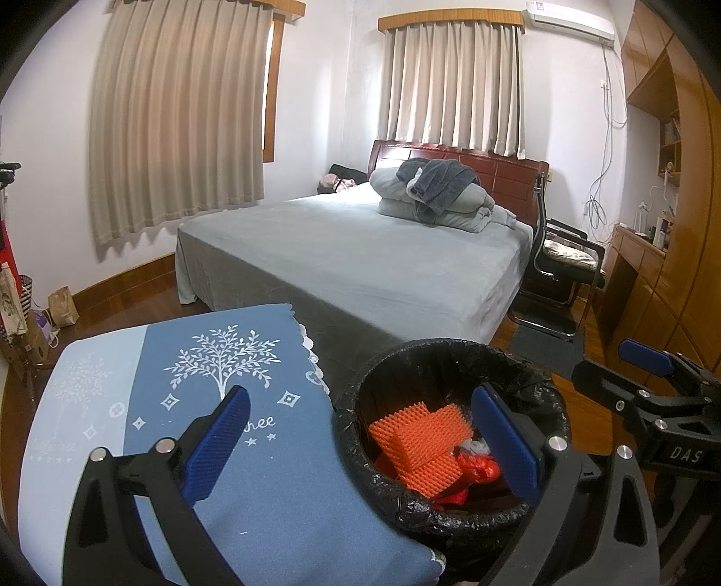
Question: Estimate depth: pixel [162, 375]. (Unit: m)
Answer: 0.365

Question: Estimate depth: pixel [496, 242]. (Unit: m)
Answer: 1.340

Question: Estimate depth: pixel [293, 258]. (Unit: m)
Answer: 0.939

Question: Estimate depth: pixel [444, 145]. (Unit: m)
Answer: 2.153

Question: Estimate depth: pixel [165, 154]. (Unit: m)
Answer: 1.412

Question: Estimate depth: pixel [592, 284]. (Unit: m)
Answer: 1.156

